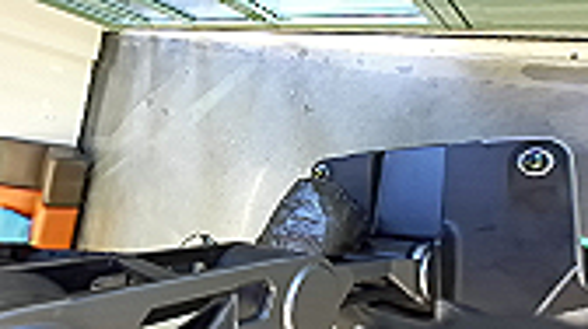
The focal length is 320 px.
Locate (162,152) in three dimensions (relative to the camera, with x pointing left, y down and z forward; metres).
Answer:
(0.976, -0.093, 2.369)

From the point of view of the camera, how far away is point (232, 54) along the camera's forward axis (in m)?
1.884

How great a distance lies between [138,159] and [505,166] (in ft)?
8.747

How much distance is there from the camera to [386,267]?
614 millimetres

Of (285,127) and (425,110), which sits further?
(285,127)

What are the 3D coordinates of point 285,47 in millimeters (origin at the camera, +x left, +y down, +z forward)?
(39, -586, 1574)

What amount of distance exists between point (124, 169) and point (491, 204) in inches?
116.01

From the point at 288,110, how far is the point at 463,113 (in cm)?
76.9

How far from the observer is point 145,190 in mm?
2486

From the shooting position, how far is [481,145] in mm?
699

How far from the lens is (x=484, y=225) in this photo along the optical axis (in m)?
0.663

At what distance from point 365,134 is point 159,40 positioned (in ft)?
7.376

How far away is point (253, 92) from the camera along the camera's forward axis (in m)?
1.700

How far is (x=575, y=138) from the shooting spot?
0.787 m

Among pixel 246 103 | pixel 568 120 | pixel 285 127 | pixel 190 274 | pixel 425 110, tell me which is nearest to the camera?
pixel 190 274

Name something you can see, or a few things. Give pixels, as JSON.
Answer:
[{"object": "orange block", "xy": [54, 211]}]

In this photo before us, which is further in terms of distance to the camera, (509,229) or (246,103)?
(246,103)

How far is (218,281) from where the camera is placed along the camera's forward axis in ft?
1.131
